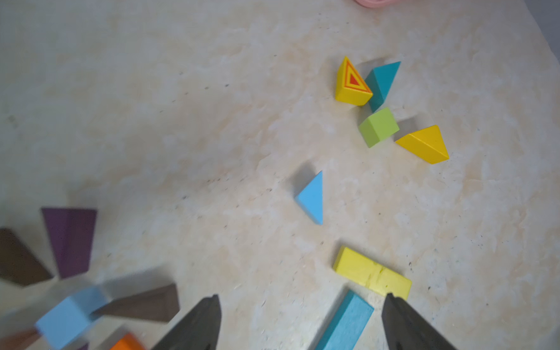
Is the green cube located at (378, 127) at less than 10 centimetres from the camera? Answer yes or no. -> No.
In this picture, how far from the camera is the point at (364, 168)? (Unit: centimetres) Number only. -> 25.5
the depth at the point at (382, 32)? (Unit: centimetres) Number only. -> 28.4
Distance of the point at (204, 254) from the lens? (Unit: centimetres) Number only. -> 22.7
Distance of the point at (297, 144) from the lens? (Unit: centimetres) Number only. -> 25.2
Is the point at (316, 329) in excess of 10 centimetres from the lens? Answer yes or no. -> Yes.
